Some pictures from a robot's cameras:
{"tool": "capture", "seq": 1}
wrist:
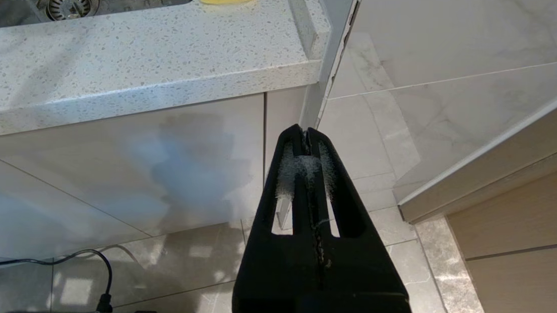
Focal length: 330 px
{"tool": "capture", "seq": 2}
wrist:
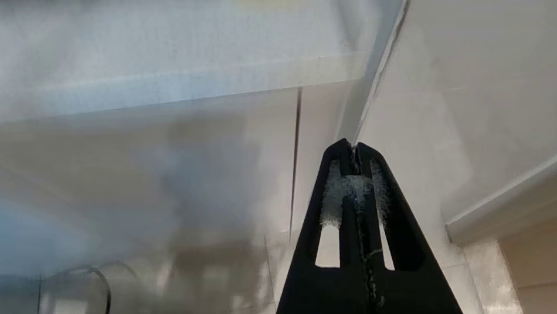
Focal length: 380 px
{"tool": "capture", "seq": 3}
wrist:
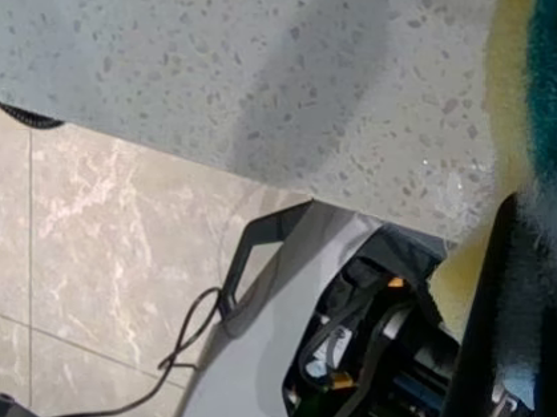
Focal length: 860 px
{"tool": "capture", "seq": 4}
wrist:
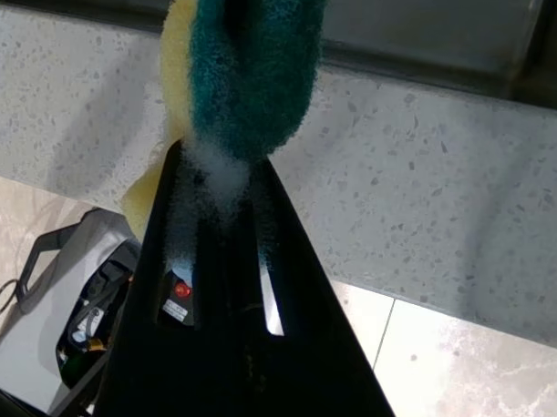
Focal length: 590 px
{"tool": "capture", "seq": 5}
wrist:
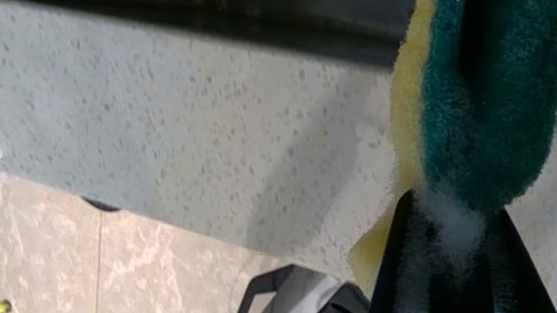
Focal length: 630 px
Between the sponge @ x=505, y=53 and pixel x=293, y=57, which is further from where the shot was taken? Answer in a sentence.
Pixel x=293, y=57 is deeper.
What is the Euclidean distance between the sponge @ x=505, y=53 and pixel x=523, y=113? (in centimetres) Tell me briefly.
Just about 0.9 cm.
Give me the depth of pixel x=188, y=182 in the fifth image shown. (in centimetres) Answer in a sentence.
It's about 34.4 cm away.
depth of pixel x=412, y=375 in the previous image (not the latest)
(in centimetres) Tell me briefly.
Approximately 121.3 cm.
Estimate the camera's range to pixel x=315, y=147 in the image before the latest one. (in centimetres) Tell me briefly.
About 29.4 cm.
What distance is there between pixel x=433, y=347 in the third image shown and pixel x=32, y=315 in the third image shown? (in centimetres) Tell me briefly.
Roughly 91.2 cm.
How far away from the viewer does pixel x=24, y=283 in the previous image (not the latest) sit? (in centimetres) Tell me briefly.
Approximately 110.9 cm.
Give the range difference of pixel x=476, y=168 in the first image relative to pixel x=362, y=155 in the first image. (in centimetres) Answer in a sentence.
The gap is 10.4 cm.
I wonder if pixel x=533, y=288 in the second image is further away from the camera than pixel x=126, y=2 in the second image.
Yes.
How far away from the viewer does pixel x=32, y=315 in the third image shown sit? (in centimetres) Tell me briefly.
Around 171.1 cm.
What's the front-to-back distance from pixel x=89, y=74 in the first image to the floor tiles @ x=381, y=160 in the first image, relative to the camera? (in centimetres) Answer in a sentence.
It's 30.8 cm deeper.
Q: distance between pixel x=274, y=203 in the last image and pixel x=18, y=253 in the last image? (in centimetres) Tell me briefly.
Around 162.7 cm, point to point.
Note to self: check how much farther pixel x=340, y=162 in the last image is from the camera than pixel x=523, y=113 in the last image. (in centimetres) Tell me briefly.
Around 20.3 cm deeper.
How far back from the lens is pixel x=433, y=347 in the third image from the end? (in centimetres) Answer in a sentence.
Its depth is about 104.7 cm.
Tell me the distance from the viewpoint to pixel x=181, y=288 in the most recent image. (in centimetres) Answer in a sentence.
It's about 149.4 cm away.
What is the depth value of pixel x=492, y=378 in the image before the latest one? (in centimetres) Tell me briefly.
Approximately 118.5 cm.
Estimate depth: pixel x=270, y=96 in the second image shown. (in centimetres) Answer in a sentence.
I'd estimate 35.0 cm.
